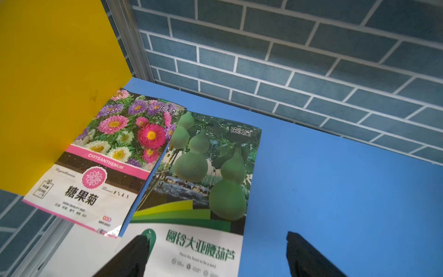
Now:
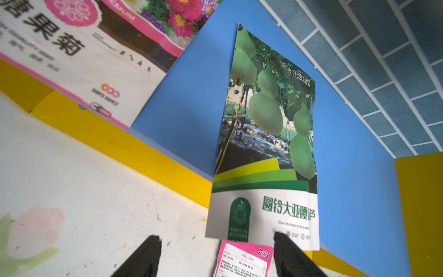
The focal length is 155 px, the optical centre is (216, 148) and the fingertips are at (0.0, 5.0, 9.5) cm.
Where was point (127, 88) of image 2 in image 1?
[115, 214]
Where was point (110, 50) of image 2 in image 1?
[109, 193]
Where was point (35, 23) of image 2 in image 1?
[79, 196]
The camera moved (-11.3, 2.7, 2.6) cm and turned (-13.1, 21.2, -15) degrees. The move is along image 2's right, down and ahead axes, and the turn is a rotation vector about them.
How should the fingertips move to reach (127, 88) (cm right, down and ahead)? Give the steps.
Same point in image 1: (115, 214)
Lens distortion: small
Corrected for the turn = (115, 214) rotated by (13.1, -21.2, 15) degrees = (-4, 148)
Shift in x = -4 − 127 = -131 px
Pixels from centre = -4 − 216 = -220 px
Depth = (focal length × move right − pixels from centre × move ahead) / shift = (155 × (-11.3) − (-220) × 2.6) / (-131) = (-1751.5 − (-572)) / (-131) = -1179.5 / (-131) = 9.0 cm
Right of the camera ≈ -5.2 cm
Down from the camera ≈ -3.2 cm
From the fingertips = (right, down, depth) − fingertips = (-5.2, -3.2, 9.0) − (0.0, 5.0, 9.5) = (-5.2, -8.2, -0.5) cm
Is that point where the fingertips would close? no
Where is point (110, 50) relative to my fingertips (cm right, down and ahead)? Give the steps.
Same point in image 1: (109, 193)
Lens distortion: small
Corrected for the turn = (109, 193) rotated by (13.1, -21.2, 15) degrees = (-15, 117)
Shift in x = -15 − 110 = -125 px
Pixels from centre = -15 − 216 = -231 px
Depth = (focal length × move right − pixels from centre × move ahead) / shift = (155 × (-11.3) − (-231) × 2.6) / (-125) = (-1751.5 − (-600.6)) / (-125) = -1150.9 / (-125) = 9.2 cm
Right of the camera ≈ -6.3 cm
Down from the camera ≈ -5.5 cm
From the fingertips = (right, down, depth) − fingertips = (-6.3, -5.5, 9.2) − (0.0, 5.0, 9.5) = (-6.3, -10.5, -0.3) cm
Is that point where the fingertips would close? no
